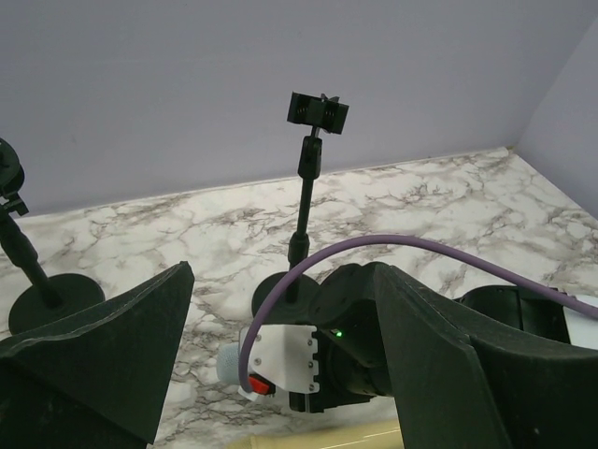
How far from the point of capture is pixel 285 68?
23.11 inches

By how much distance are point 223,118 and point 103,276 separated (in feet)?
1.021

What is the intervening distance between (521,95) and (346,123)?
0.441 m

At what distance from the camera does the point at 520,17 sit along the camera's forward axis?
2.199 ft

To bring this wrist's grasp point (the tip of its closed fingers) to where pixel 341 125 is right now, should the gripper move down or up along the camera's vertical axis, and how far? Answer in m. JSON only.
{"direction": "up", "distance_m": 0.108}

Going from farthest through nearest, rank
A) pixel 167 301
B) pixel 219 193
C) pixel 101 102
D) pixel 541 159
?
pixel 541 159 > pixel 219 193 > pixel 101 102 > pixel 167 301

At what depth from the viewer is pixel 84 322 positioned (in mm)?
87

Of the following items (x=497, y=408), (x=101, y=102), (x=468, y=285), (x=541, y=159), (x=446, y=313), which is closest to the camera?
(x=497, y=408)

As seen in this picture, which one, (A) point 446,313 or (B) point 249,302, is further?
(B) point 249,302

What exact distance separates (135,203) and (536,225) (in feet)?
2.514

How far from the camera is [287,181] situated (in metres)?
0.732

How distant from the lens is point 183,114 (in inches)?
22.94

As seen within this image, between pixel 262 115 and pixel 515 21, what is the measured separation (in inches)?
19.85

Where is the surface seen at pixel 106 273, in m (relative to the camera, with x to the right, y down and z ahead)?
(-0.289, 0.066, 0.536)

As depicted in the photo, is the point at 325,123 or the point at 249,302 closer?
the point at 325,123

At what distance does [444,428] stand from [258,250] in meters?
0.529

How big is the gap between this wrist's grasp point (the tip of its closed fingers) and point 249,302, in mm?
397

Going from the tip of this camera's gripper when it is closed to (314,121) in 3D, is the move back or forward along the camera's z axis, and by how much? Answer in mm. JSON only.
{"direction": "forward", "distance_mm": 165}

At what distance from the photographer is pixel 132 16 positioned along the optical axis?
463mm

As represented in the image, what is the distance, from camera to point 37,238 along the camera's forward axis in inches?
22.28

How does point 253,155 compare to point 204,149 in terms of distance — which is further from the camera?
point 253,155

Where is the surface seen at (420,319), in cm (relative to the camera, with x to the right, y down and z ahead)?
(3.1, 2.4, 9.6)

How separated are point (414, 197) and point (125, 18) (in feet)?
1.871

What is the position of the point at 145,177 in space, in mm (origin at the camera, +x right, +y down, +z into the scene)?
(-273, -90, 637)

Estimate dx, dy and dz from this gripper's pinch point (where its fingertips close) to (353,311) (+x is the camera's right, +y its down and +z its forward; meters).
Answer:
(0.042, 0.037, 0.100)

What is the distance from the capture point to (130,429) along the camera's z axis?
94 millimetres

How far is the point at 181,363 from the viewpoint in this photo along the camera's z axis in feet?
1.503
